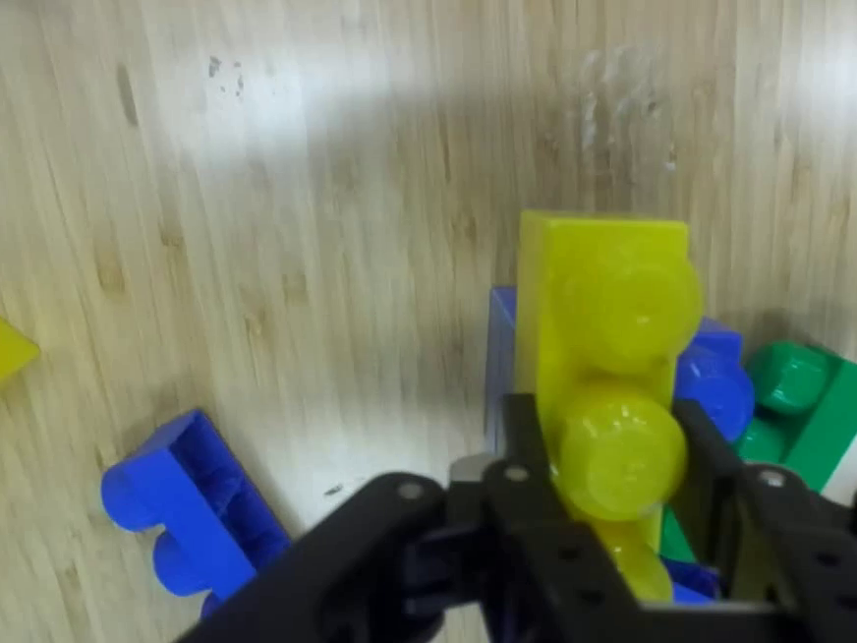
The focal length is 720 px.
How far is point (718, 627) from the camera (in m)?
0.093
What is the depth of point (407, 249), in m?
0.258
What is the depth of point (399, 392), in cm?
27.3
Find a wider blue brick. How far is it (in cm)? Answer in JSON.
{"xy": [180, 488], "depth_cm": 23.9}
